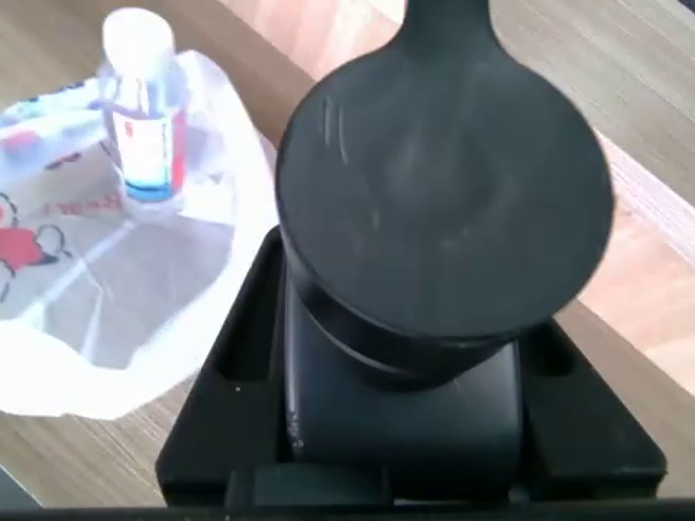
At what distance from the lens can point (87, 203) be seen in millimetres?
411

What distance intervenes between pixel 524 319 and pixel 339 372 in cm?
3.2

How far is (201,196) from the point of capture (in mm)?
443

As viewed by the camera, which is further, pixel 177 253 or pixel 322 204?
pixel 177 253

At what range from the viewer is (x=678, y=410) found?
20.51 inches

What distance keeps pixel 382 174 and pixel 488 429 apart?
44 millimetres

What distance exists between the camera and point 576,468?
6.9 centimetres

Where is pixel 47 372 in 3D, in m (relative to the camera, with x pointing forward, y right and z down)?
(0.296, -0.194, 0.072)

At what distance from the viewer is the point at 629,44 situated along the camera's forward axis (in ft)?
0.948

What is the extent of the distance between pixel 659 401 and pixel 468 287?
59.3 cm

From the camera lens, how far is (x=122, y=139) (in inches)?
12.35

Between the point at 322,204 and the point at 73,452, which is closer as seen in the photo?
the point at 322,204

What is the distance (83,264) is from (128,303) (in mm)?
52

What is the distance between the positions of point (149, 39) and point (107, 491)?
308mm

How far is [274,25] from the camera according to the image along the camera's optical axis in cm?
54.8

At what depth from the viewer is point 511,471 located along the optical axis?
0.074 m

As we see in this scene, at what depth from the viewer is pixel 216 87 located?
41.1cm

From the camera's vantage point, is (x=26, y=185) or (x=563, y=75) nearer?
(x=563, y=75)

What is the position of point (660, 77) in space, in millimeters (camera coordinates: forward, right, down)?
(284, 186, -109)

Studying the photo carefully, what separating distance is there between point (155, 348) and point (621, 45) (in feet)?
1.233

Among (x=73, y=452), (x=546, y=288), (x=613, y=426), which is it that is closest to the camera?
(x=546, y=288)

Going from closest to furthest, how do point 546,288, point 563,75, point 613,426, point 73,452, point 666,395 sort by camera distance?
1. point 546,288
2. point 613,426
3. point 563,75
4. point 73,452
5. point 666,395

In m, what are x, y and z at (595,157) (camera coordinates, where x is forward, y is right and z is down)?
(0.053, 0.028, -0.012)
